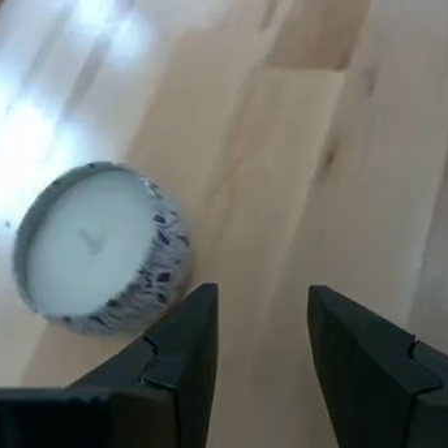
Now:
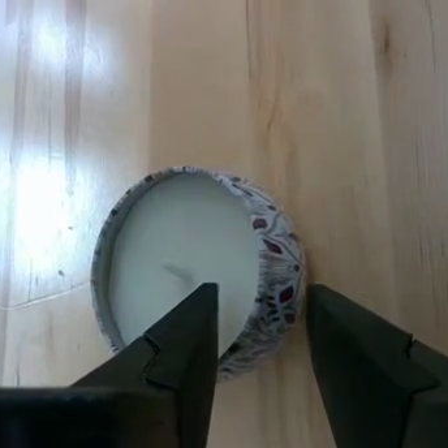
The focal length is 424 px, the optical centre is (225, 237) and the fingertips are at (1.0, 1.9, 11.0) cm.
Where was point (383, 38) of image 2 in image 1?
[329, 153]
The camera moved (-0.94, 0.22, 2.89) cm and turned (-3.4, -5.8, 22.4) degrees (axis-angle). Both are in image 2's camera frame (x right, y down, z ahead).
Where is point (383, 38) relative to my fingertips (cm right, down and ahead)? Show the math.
Same point in image 1: (329, 153)
Lens distortion: small
Without the rotation = (329, 153) rotated by (3.4, 5.8, -22.4) degrees = (330, 81)
Parallax in x = 330 - 383 = -53 px
Pixels from centre = 330 - 225 = 105 px
Depth = (focal length * move right - pixels from centre * move ahead) / parallax = (424 * (-0.94) - 105 * 2.89) / (-53) = (-398.56 - 303.45) / (-53) = -702.01 / (-53) = 13.2 cm
Right of the camera = (x - centre x) * depth / focal length = (383 - 225) * 13.2 / 424 = 4.9 cm
Down from the camera = (y - centre y) * depth / focal length = (38 - 237) * 13.2 / 424 = -6.2 cm
Offset = (right, down, depth) - fingertips = (4.9, -6.2, 13.2) - (1.0, 1.9, 11.0) = (3.9, -8.1, 2.2) cm
Would the fingertips close on that exact spot? no
